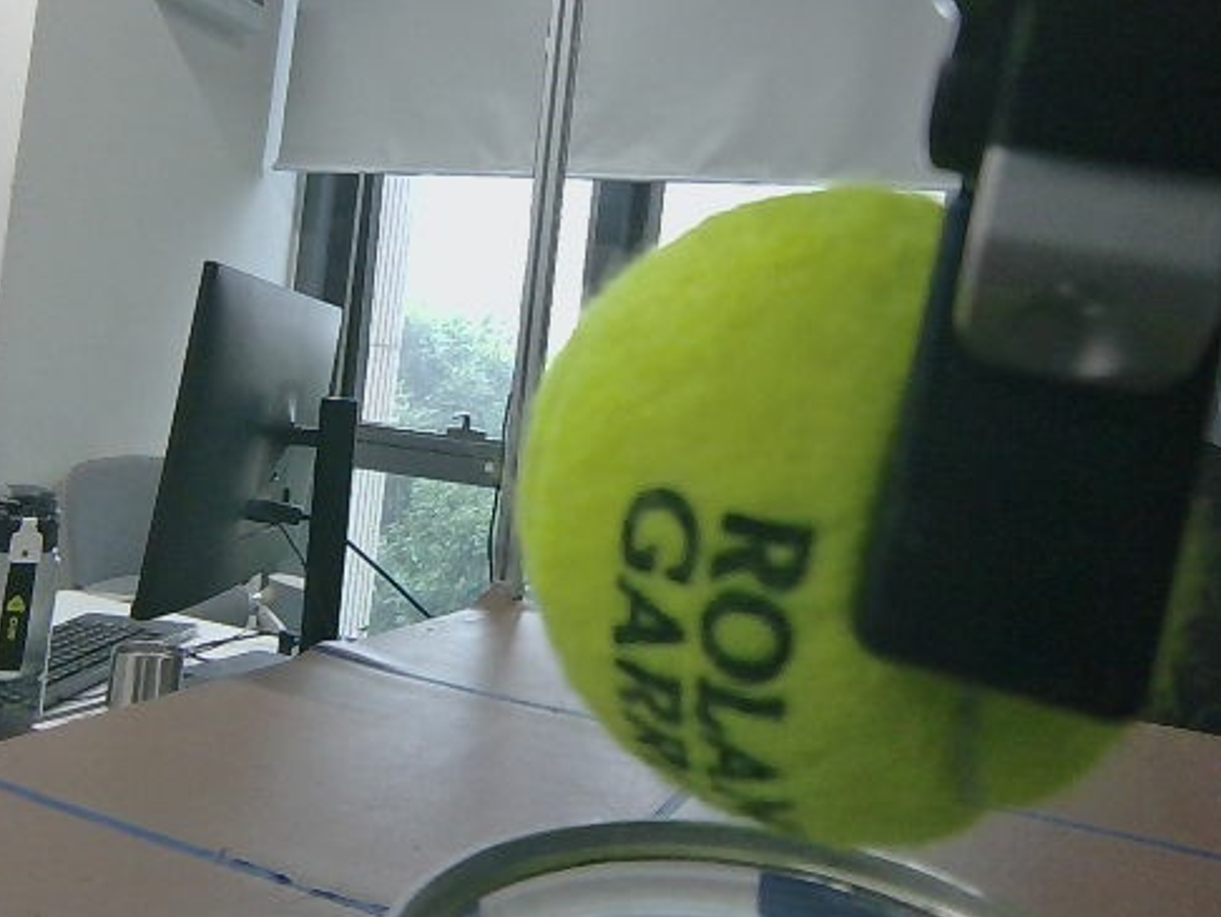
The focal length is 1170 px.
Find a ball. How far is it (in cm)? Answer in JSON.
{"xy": [717, 403], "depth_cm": 13.4}
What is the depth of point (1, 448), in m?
2.281
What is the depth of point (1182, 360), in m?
0.109
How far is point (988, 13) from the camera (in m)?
0.110
